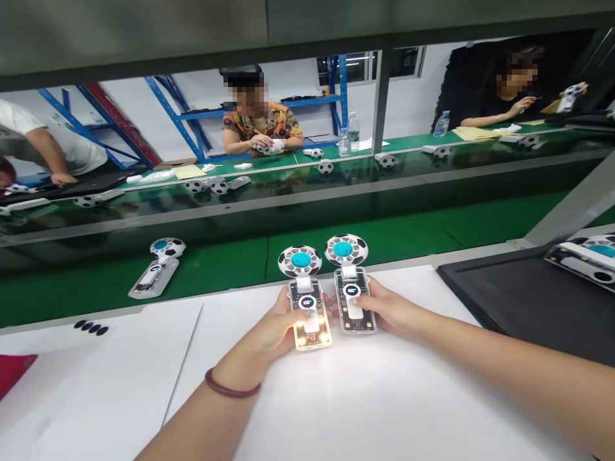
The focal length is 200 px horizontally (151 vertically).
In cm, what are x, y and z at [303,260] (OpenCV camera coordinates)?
(-0.4, 5.6, 28.5)

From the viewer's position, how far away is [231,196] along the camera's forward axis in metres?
0.825

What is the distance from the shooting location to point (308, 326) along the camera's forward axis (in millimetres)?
256

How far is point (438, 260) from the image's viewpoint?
0.361 m

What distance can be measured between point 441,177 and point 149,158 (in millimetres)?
3959

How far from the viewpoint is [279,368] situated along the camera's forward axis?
24.7cm

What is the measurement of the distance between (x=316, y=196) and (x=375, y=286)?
1.761 feet

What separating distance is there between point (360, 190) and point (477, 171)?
1.422 feet

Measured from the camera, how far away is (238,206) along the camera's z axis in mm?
691

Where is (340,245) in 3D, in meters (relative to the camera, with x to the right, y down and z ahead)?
(0.047, 0.029, 0.283)

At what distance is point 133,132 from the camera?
2.868 metres

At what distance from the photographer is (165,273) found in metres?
0.433

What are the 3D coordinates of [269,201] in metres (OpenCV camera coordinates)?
(-0.129, -0.135, 0.715)

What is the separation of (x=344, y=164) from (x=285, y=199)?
0.576 metres

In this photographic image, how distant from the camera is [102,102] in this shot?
254.0 centimetres

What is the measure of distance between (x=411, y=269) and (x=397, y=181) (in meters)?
0.527

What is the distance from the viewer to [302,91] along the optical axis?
8.156ft
